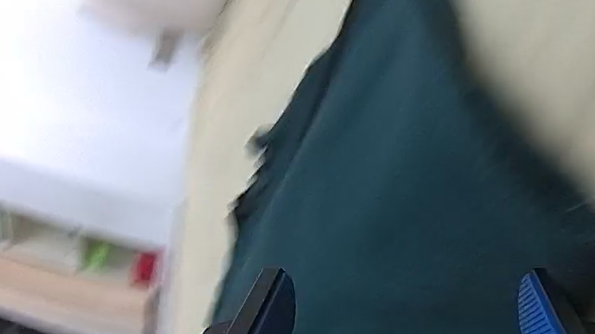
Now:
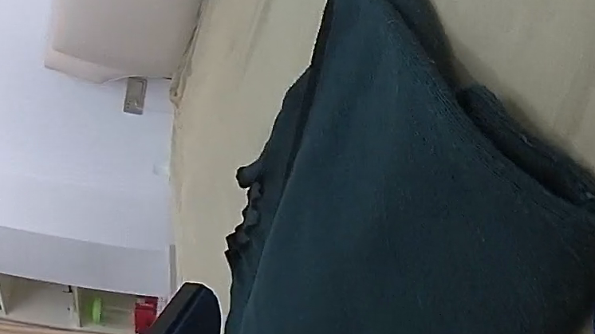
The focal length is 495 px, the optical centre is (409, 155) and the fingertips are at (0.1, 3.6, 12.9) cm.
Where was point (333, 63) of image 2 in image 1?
[356, 44]
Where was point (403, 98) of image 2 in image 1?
[417, 89]
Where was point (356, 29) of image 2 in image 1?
[381, 15]
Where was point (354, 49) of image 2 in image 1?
[377, 34]
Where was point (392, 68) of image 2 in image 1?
[409, 59]
